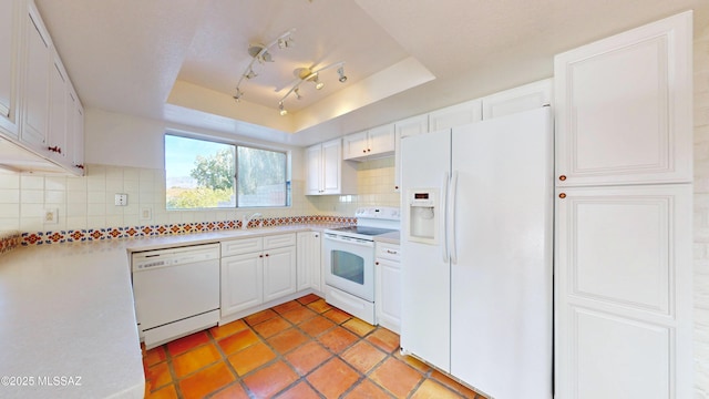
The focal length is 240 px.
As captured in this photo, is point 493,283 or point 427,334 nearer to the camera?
point 493,283

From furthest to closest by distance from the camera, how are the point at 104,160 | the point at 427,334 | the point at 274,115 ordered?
the point at 274,115 → the point at 104,160 → the point at 427,334

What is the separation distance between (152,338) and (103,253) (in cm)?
84

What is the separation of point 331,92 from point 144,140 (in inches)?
76.5

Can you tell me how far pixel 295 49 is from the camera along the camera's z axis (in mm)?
1806

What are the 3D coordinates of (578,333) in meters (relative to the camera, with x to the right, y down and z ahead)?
(1.19, 0.71, 1.28)

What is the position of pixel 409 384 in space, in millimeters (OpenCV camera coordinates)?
(382, 1284, 1678)

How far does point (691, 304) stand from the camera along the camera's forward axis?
105 cm

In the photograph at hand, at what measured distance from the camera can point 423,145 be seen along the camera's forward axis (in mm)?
1786

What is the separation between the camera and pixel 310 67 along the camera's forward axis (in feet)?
6.68

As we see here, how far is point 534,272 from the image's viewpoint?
132 cm

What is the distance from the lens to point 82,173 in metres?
2.07

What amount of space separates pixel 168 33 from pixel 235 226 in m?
2.22

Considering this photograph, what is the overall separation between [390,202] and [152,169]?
103 inches

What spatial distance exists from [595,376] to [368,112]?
93.8 inches

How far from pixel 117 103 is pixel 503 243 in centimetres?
315

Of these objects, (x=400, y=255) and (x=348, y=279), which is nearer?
(x=400, y=255)

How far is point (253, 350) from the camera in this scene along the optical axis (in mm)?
2018

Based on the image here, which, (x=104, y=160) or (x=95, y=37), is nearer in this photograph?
(x=95, y=37)

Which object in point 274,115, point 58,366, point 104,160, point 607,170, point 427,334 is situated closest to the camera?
point 58,366

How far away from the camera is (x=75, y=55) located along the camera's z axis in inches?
54.7

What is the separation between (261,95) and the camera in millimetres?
2535

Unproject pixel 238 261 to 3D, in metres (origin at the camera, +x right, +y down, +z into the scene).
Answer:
(-1.21, 0.64, 2.51)
